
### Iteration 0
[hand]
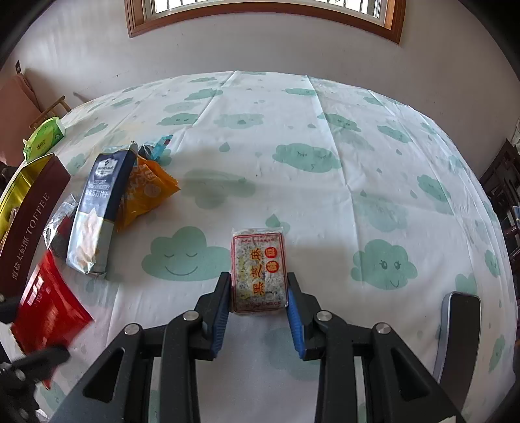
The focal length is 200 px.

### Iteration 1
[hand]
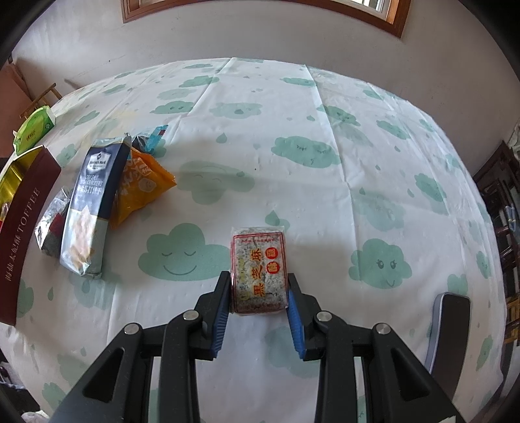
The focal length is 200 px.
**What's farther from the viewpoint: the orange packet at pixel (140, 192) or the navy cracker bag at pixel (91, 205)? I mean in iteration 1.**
the orange packet

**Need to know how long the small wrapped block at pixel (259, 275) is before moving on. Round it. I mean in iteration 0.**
about 2 in

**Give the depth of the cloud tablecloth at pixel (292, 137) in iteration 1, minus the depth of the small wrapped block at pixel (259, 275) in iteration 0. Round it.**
4 in

